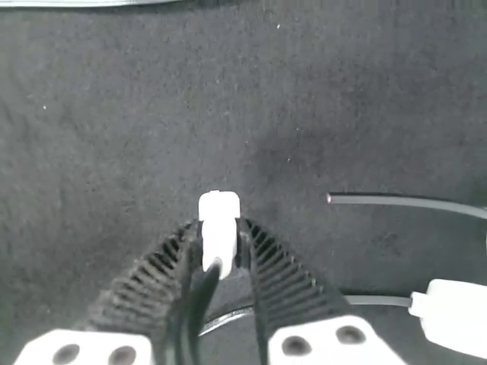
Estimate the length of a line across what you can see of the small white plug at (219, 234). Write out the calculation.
Physical size: about 1.2 cm
Opposite edges: (202, 234), (235, 234)
Size in the image = 235 - 202 = 33 px
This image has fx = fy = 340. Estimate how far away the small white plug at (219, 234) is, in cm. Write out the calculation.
Depth = focal length * physical size / size in the image = 340 * 1.2 / 33 = 12.4 cm
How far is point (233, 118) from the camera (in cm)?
15.5
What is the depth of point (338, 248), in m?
0.172
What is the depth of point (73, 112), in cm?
15.3
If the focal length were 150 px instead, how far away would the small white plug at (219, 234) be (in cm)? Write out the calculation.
Depth = focal length * physical size / size in the image = 150 * 1.2 / 33 = 5.5 cm
